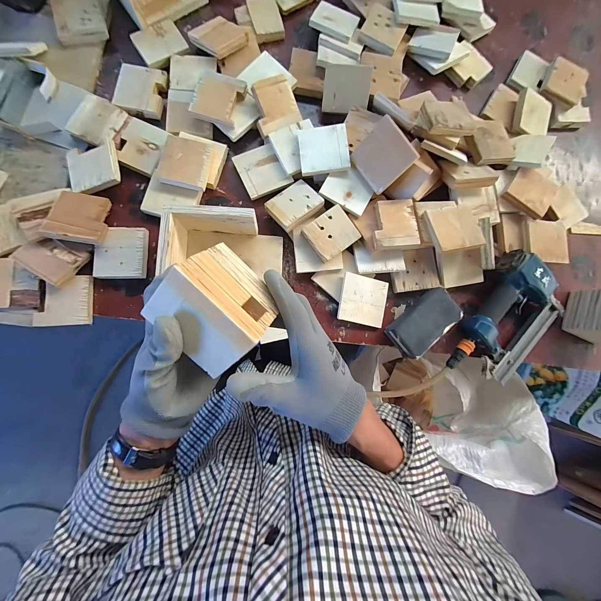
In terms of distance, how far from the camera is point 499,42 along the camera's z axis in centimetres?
59.7

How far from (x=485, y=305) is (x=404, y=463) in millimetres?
400

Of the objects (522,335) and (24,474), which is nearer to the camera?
(522,335)

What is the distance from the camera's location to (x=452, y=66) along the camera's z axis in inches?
22.01

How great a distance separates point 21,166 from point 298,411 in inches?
26.18

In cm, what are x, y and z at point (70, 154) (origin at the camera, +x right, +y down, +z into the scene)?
(-42.3, -26.8, 48.6)

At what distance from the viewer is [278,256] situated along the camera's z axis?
0.502m

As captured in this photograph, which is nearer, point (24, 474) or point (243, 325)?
point (243, 325)

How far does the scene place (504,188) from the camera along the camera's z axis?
540mm

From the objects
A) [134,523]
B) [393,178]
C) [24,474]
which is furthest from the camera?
[24,474]

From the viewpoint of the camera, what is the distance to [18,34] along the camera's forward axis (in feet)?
1.662

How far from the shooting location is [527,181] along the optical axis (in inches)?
21.24

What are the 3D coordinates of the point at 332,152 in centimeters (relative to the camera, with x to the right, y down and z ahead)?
(6.0, -27.3, 48.8)

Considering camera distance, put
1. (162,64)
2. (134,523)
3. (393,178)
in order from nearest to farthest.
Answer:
1. (134,523)
2. (393,178)
3. (162,64)

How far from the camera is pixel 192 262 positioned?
0.225 meters

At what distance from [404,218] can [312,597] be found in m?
0.500

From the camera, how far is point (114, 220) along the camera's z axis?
492 millimetres

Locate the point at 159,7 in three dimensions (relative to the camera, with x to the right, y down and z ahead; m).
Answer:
(-0.280, -0.581, 0.525)

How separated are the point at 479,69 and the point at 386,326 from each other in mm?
591

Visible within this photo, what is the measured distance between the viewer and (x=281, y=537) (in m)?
0.190

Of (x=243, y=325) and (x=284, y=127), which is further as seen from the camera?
(x=284, y=127)

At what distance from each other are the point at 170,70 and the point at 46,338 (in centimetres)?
100.9

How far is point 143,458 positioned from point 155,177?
460 millimetres
